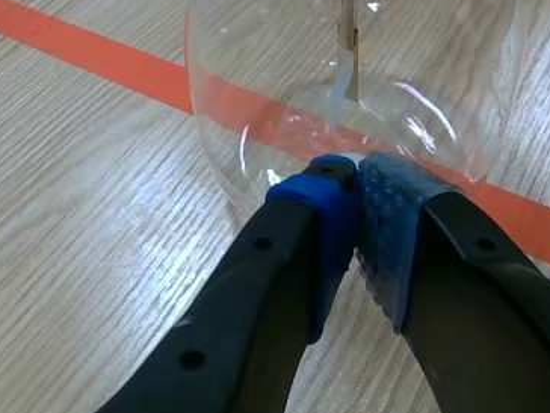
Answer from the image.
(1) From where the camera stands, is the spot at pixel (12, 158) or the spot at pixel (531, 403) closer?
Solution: the spot at pixel (531, 403)
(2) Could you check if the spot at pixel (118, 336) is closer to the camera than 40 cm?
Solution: yes
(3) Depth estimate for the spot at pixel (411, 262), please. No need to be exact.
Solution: about 12 cm
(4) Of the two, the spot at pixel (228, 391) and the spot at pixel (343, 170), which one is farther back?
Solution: the spot at pixel (343, 170)
